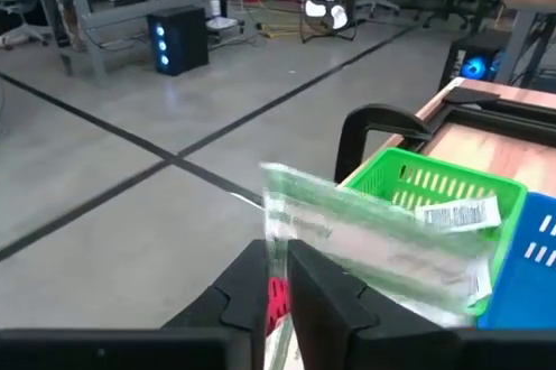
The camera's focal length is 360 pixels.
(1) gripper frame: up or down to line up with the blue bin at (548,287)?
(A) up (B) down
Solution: (B) down
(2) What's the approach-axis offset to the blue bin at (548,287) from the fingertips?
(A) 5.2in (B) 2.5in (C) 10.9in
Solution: (A) 5.2in
